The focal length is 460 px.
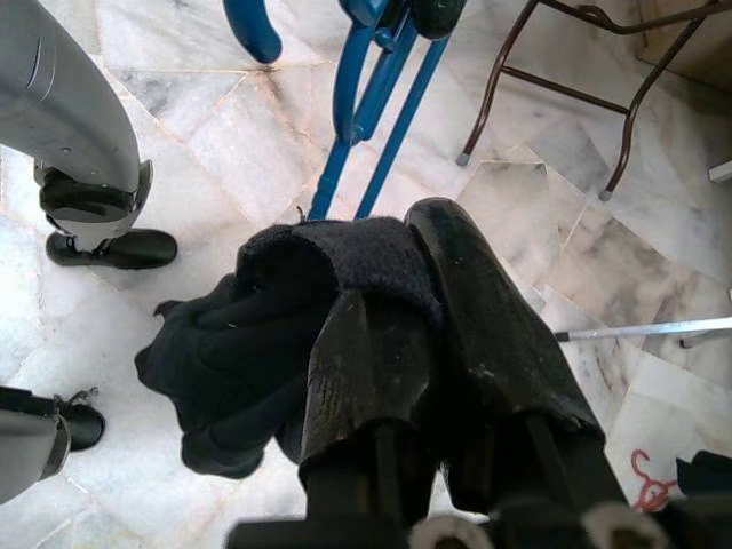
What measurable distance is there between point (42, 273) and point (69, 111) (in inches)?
21.24

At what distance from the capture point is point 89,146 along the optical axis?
0.329 metres

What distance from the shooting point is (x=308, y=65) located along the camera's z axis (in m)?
0.963

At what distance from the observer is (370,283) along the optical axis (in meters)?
0.066

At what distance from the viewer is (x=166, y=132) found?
834mm

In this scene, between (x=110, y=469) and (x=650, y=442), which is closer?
(x=110, y=469)

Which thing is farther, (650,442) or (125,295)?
(650,442)

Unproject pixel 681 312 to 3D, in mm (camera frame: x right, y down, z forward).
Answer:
(823, 119, 1210)

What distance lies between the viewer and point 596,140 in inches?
48.51

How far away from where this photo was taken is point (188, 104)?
86.0 cm

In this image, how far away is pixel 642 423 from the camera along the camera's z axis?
3.528 feet

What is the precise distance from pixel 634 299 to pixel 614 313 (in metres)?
0.084

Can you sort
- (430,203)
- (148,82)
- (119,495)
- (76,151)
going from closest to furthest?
(430,203), (76,151), (119,495), (148,82)

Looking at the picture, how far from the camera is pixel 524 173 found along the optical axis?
111.0 cm

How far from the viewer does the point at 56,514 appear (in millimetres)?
660

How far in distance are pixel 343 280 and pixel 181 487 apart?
0.785 meters

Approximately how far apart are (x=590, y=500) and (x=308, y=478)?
0.138ft

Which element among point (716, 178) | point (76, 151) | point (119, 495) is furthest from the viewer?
point (716, 178)

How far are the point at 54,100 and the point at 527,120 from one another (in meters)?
1.088

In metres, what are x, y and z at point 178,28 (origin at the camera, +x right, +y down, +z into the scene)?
(-0.356, -0.455, 0.887)

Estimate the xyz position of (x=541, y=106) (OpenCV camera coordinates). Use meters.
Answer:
(0.446, -0.407, 1.181)

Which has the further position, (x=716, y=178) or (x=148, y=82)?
(x=716, y=178)

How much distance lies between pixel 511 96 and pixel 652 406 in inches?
32.23
